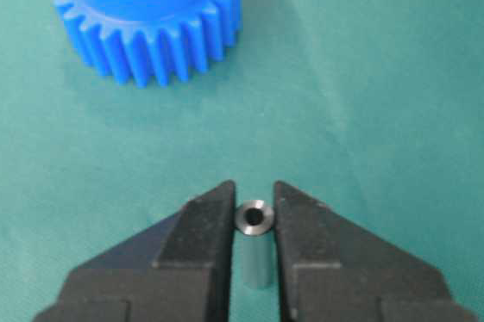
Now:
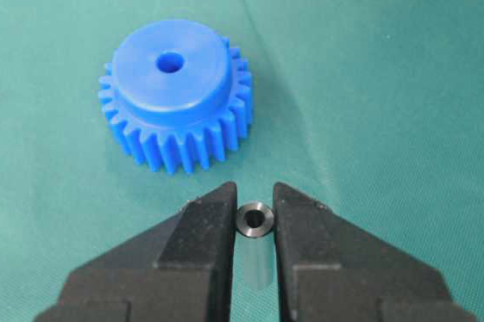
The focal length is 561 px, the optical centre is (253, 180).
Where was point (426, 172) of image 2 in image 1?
[451, 83]
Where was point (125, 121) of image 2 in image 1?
[82, 16]
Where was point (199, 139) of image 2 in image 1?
[174, 37]
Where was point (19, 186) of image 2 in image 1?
out of view
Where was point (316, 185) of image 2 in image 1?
[318, 99]
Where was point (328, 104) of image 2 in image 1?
[331, 7]
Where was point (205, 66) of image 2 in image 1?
out of view
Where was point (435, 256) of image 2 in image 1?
[464, 180]
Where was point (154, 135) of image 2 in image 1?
[117, 31]
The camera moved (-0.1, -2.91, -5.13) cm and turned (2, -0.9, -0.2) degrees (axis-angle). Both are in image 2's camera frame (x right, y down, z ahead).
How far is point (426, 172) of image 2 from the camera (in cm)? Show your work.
In image 1: (451, 83)
Lens distortion: small
Corrected for the turn = (451, 83) rotated by (-2, 0.9, 0.2) degrees = (460, 103)
Disparity in y = 103 - 172 = -69 px
Pixels from centre = 103 - 180 = -77 px
Depth = (focal length * move down - pixels from centre * move ahead) / disparity = (561 * (-2.91) - (-77) * (-5.13)) / (-69) = (-1632.51 - 395.01) / (-69) = -2027.52 / (-69) = 29.4 cm
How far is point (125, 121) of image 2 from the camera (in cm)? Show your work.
In image 1: (82, 16)
Lens distortion: small
Corrected for the turn = (82, 16) rotated by (-2, 0.9, 0.2) degrees = (94, 37)
Disparity in y = 37 - 121 = -84 px
Pixels from centre = 37 - 180 = -143 px
Depth = (focal length * move down - pixels from centre * move ahead) / disparity = (561 * (-2.91) - (-143) * (-5.13)) / (-84) = (-1632.51 - 733.59) / (-84) = -2366.1 / (-84) = 28.2 cm
